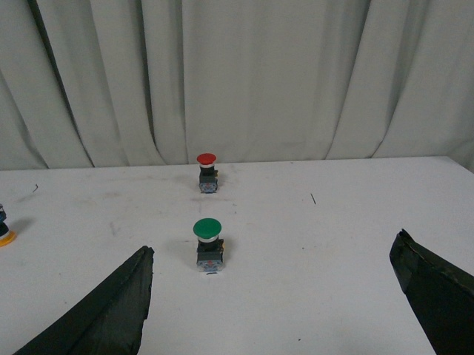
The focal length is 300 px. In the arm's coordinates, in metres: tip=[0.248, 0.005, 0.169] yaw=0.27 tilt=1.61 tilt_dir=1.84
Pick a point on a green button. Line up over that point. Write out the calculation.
Green button: pixel (206, 228)
Spot straight below the gripper: below the image
Gap right in the image ≈ -0.055 m
Gap up in the image ≈ 0.246 m
Image right, in the arm's axes = (cos(yaw), sin(yaw)) = (cos(0.27), sin(0.27)) = (0.964, 0.267)
Image up, in the arm's axes = (-sin(yaw), cos(yaw)) = (-0.267, 0.964)
Move = gap right · image right + gap up · image up = -0.055 · (0.964, 0.267) + 0.246 · (-0.267, 0.964) = (-0.119, 0.222) m
Goal = tip + move = (0.248, 0.005) + (-0.119, 0.222) = (0.129, 0.227) m
Length of the move = √((-0.119)² + 0.222²) = 0.252 m
Already lined up (within 0.02 m)? 0.252 ≥ 0.02, so no
